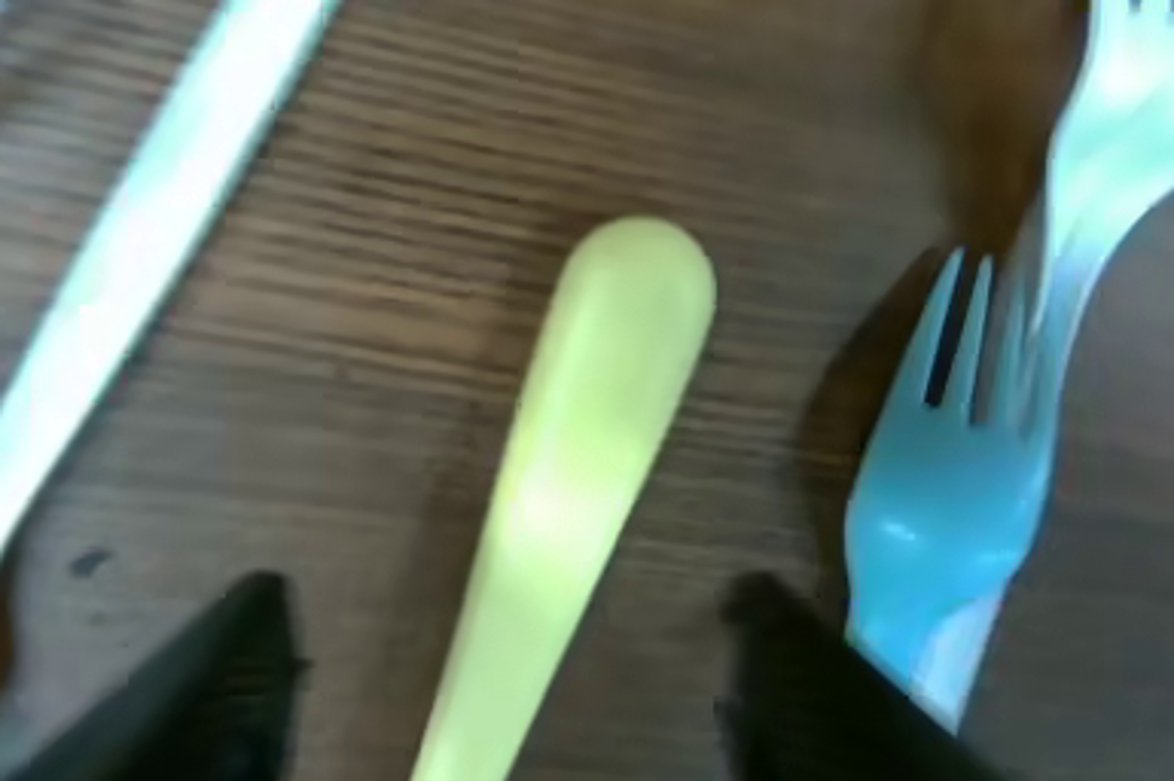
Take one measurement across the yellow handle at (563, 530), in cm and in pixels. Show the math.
True span ≈ 2.0 cm
Edge pixels: (487, 501), (613, 549)
Apparent span = √((613 - 487)² + (549 - 501)²) = 135 px
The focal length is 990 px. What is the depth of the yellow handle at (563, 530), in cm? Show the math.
Depth = focal length · true span / apparent span = 990 · 2.0 / 135 = 14.7 cm
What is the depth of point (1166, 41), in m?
0.134
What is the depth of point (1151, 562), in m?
0.165
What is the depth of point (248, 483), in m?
0.138
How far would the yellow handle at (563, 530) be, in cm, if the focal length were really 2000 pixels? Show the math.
Depth = focal length · true span / apparent span = 2000 · 2.0 / 135 = 29.6 cm
